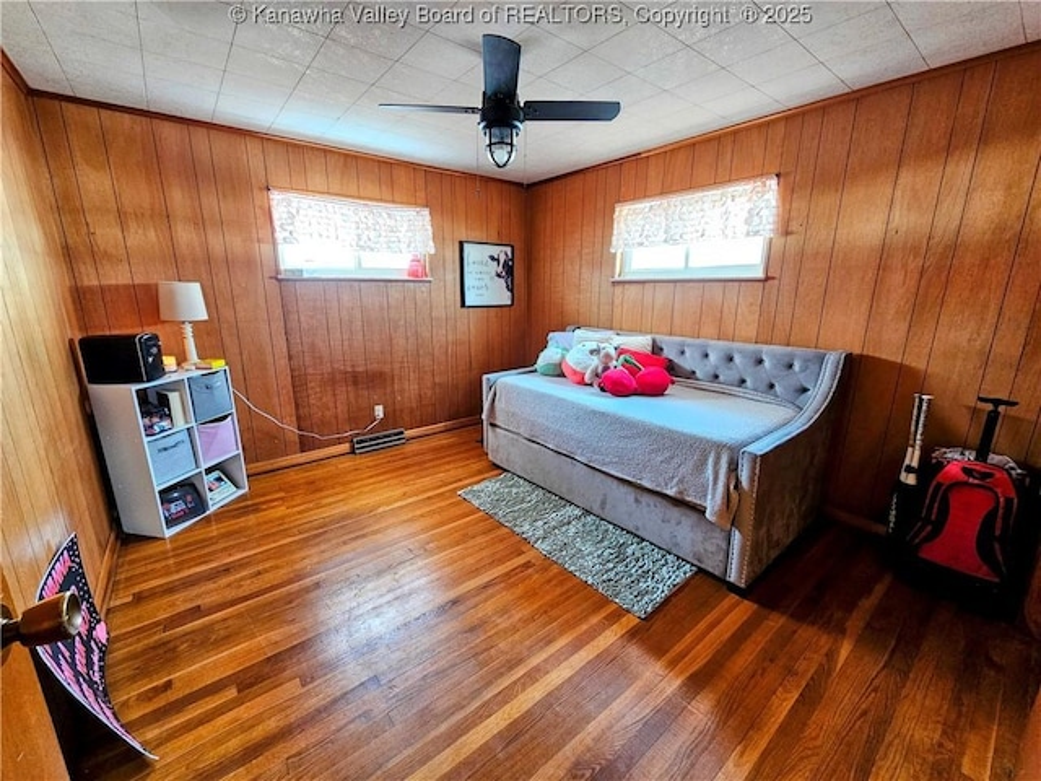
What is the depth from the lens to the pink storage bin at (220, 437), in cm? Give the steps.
Opposite edges: (199, 447), (237, 435)
Physical size across the view ≈ 24.9 cm
Size in the image = √((237 − 199)² + (447 − 435)²) = 40 px
Focal length ≈ 440 px
Distance = focal length × physical size ÷ size in the image = 440 × 24.9 ÷ 40 = 273.9 cm
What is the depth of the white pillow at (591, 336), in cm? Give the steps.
Opposite edges: (572, 335), (615, 335)
Physical size across the view ≈ 35.7 cm
Size in the image = 615 − 572 = 43 px
Distance = focal length × physical size ÷ size in the image = 440 × 35.7 ÷ 43 = 365.3 cm
